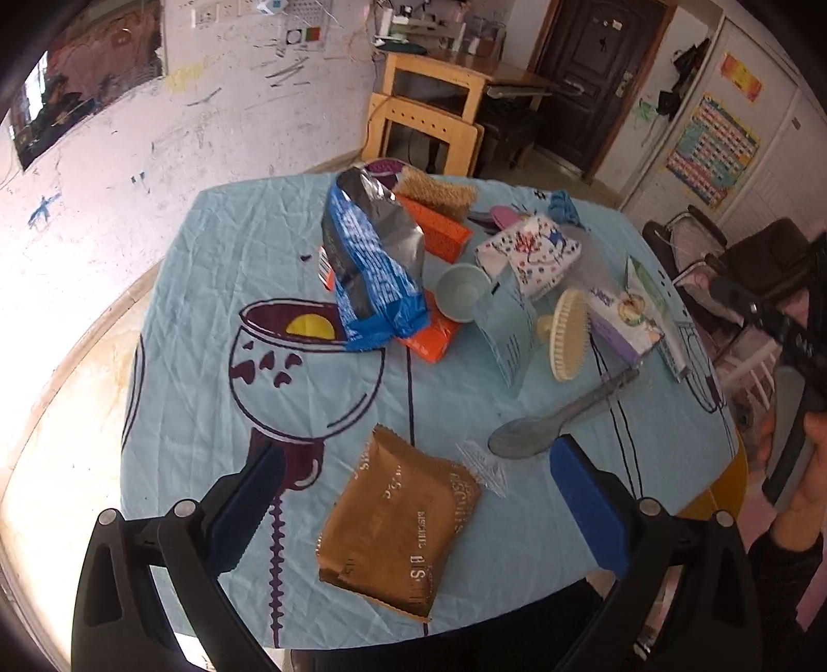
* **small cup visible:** Yes
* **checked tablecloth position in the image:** No checked tablecloth visible
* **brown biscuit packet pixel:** <398, 522>
